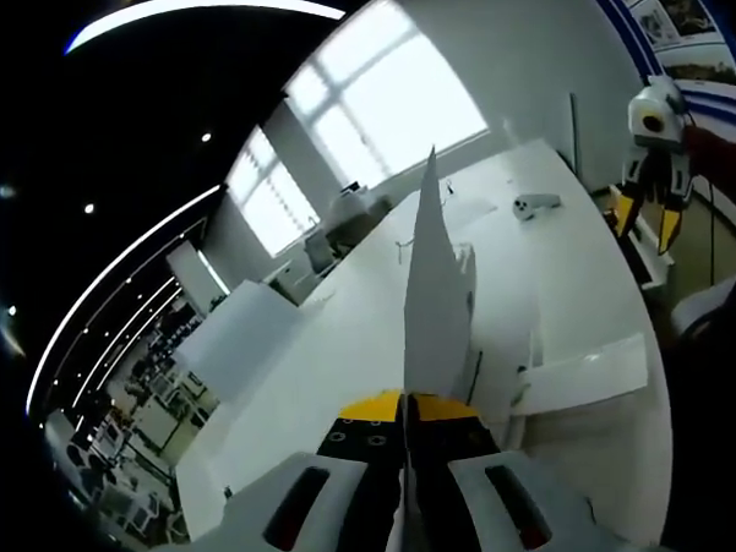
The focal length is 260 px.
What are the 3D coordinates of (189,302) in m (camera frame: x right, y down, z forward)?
(-4.010, 0.591, 4.730)

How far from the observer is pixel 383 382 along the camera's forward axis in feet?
0.651

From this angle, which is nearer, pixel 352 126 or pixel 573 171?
pixel 573 171

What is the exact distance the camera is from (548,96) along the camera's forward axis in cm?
131.4

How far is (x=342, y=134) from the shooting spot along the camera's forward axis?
2.528 metres

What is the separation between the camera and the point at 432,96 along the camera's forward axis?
186.2cm

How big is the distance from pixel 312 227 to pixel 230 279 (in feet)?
12.344

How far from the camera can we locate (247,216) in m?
4.286

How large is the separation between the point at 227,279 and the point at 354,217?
5152 millimetres

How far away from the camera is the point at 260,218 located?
13.615ft

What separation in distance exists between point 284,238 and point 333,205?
1.866 metres

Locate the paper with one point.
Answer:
[429, 284]

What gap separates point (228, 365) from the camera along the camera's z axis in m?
0.362

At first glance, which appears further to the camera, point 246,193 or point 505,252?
point 246,193

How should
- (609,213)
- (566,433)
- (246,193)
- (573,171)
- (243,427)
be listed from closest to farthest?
(566,433)
(243,427)
(609,213)
(573,171)
(246,193)

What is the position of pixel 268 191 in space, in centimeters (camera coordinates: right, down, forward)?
(-155.6, -128.0, 364.0)

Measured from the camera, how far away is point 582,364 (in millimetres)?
176

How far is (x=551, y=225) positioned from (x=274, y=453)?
630mm
